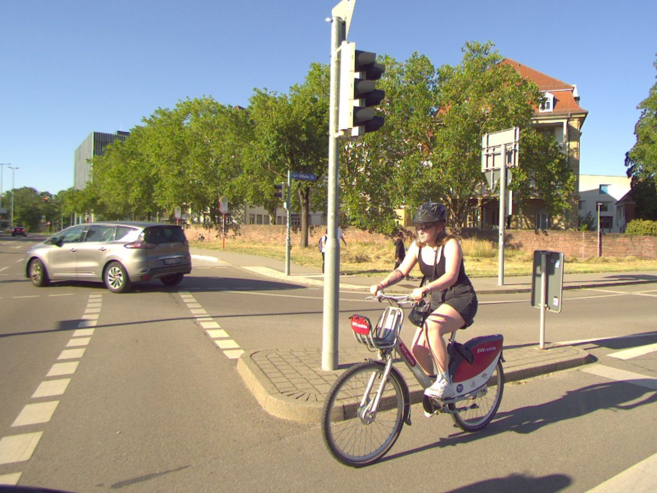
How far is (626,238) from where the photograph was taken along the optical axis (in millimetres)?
39837

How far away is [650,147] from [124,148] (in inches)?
2785

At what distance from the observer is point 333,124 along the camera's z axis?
15.7 ft

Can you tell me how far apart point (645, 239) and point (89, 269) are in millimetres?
43200

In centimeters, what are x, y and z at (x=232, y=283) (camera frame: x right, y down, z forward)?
(-265, 99, 1348)

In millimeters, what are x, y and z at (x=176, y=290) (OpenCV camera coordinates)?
(-3623, 1005, 11710)

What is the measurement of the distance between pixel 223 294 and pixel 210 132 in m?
51.1

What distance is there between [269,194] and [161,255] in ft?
125

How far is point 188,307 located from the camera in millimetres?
9375

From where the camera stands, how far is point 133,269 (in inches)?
444

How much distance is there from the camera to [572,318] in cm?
921

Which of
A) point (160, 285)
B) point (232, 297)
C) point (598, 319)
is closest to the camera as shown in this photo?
point (598, 319)

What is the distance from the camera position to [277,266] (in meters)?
18.6

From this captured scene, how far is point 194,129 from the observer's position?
5863 centimetres

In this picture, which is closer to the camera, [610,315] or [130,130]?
[610,315]

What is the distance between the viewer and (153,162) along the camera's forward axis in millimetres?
58669

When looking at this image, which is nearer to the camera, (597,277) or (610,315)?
(610,315)

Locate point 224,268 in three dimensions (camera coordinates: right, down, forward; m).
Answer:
(-3.81, 0.76, 17.77)

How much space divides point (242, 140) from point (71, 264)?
1717 inches

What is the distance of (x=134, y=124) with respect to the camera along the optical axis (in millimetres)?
72313

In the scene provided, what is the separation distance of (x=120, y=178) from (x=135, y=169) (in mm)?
2155

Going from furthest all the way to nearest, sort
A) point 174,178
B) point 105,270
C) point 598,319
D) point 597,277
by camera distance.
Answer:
point 174,178 > point 597,277 > point 105,270 > point 598,319
